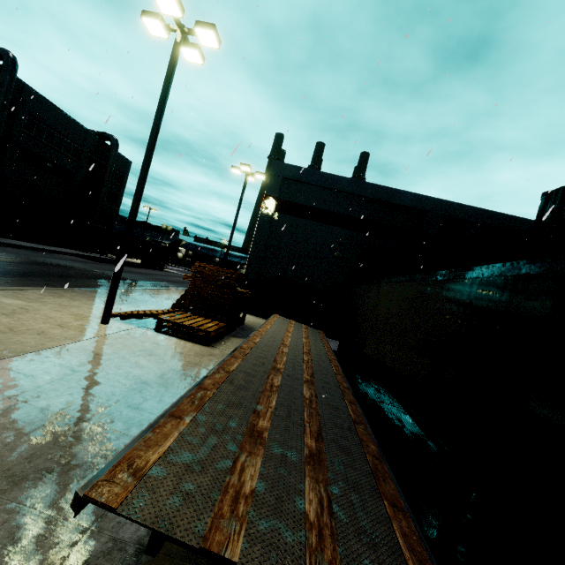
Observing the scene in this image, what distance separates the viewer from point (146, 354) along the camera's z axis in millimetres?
7508

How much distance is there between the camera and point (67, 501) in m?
2.92

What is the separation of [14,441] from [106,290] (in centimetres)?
1282

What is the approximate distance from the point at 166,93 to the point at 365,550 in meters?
11.4

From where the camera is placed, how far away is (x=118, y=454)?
5.82 feet

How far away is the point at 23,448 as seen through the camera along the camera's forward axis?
11.3 feet

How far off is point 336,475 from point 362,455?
607mm

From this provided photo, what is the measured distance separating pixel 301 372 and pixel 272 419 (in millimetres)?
2001

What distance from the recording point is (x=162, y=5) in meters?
8.27

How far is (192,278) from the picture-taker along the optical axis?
38.6 feet

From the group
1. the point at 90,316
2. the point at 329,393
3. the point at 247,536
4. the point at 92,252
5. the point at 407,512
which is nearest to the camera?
the point at 247,536

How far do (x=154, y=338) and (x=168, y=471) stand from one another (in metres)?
8.00

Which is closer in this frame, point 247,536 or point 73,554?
point 247,536

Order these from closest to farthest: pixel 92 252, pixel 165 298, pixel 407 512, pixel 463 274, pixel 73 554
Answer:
pixel 407 512
pixel 73 554
pixel 463 274
pixel 165 298
pixel 92 252

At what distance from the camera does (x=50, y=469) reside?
3.25 meters

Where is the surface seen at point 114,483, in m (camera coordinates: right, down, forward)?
(-0.92, 1.10, 1.55)

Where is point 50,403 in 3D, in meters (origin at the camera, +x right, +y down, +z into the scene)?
(-3.63, 1.90, 4.42)

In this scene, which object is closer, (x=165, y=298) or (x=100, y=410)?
(x=100, y=410)

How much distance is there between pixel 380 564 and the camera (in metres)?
1.66

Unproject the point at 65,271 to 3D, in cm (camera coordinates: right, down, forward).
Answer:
(-1488, -76, 1939)

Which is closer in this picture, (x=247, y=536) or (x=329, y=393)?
(x=247, y=536)

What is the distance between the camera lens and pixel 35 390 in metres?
4.66

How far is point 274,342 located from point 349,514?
446cm
